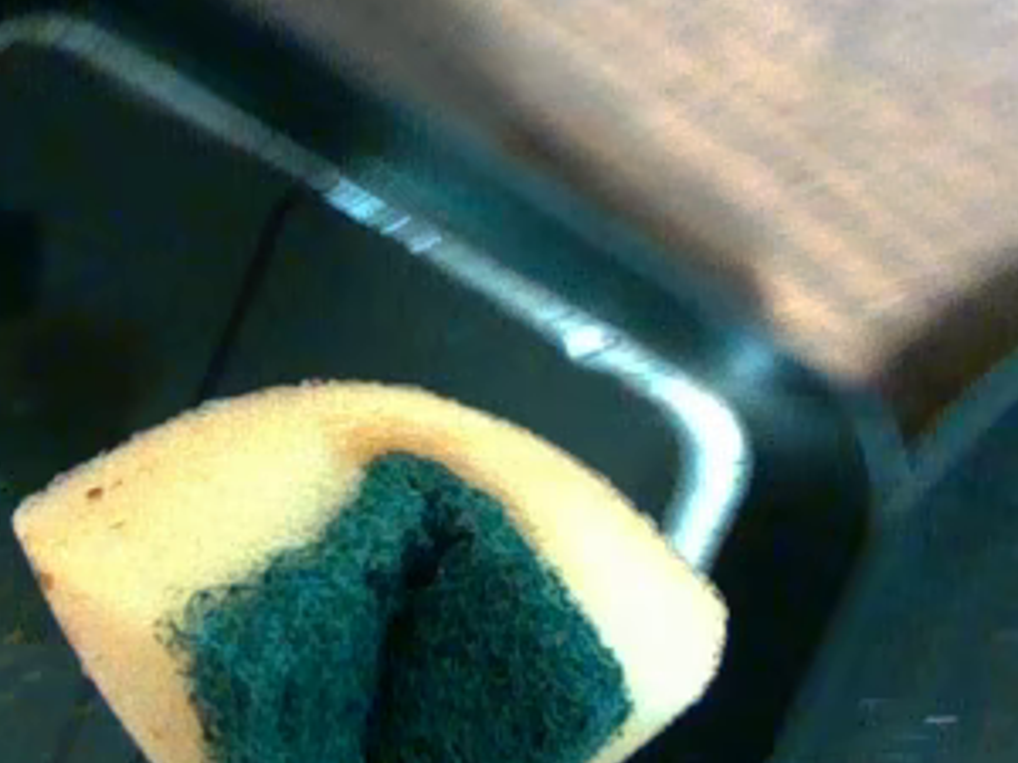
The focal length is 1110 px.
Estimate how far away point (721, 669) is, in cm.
22.4
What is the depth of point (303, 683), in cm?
7.2
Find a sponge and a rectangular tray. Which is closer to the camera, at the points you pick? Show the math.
Sponge: pixel (395, 629), depth ~ 7.7 cm
Rectangular tray: pixel (123, 222), depth ~ 18.9 cm
Compare the depths: 7.7 < 18.9
Closer to the camera: sponge
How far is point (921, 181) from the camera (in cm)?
25.5
